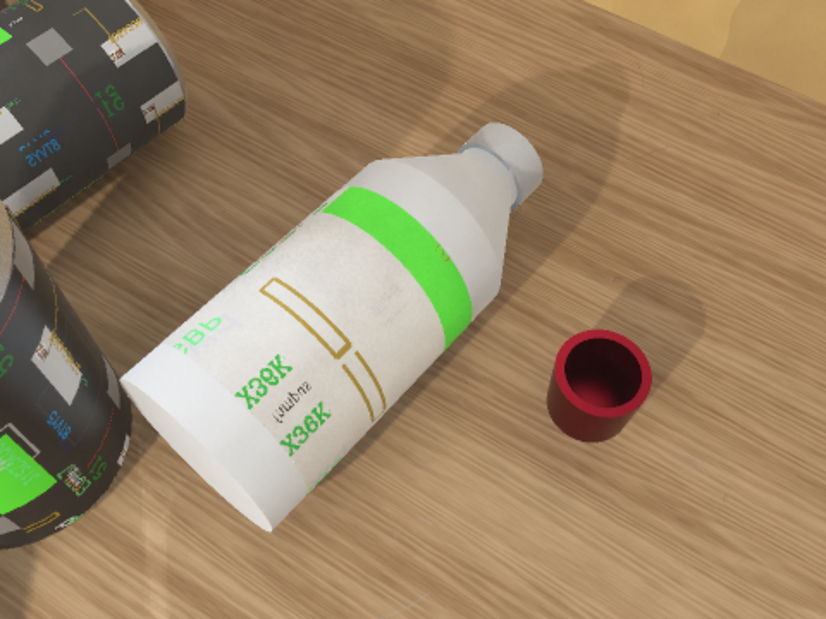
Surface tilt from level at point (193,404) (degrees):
4
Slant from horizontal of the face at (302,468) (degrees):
71
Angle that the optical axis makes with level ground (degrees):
60
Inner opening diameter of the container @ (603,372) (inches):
1
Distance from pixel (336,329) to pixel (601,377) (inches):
4
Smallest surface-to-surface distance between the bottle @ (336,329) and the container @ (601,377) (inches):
1
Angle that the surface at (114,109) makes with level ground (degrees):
72
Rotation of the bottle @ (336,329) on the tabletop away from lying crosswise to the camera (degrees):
49
